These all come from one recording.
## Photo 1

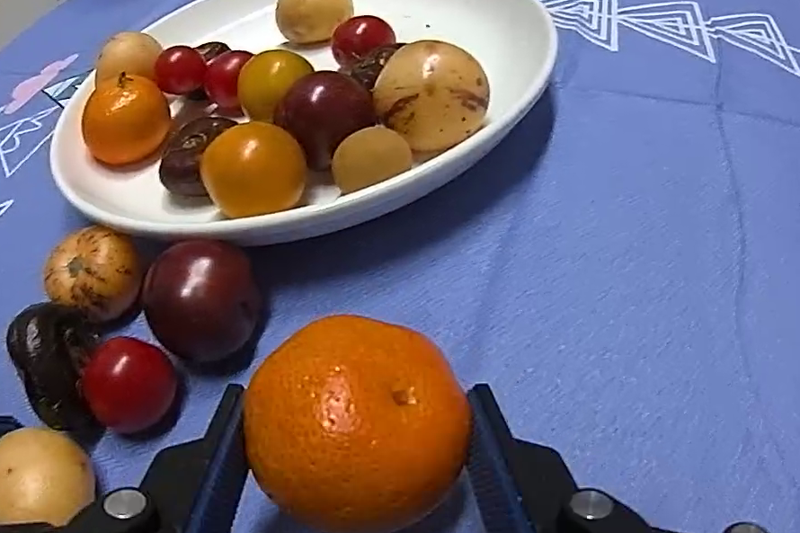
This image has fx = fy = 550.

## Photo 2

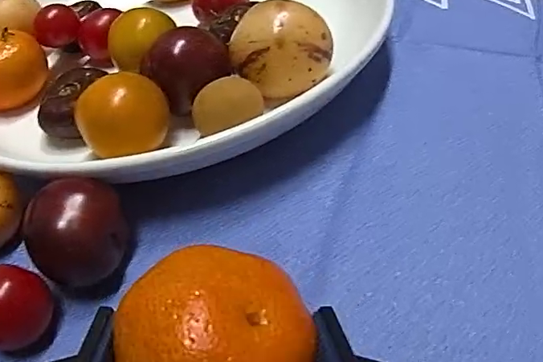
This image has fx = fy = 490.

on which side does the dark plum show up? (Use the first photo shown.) Left
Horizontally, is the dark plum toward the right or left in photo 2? Left
